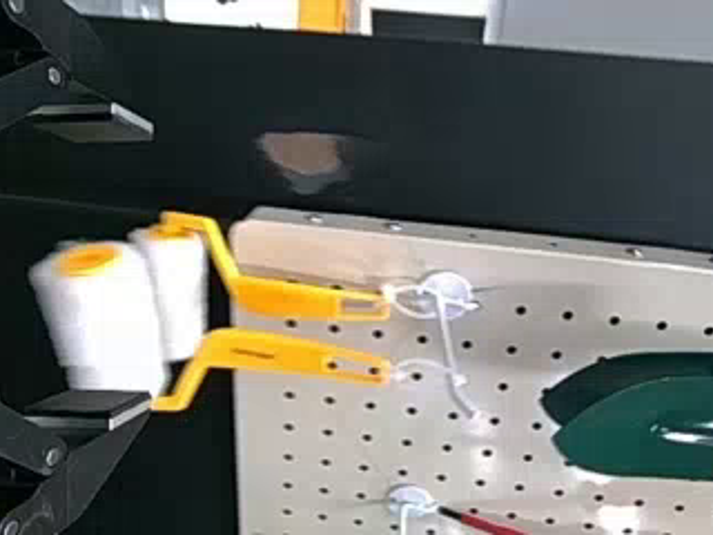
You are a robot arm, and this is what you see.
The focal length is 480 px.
Give the pixel coordinates of any yellow handles.
column 279, row 355
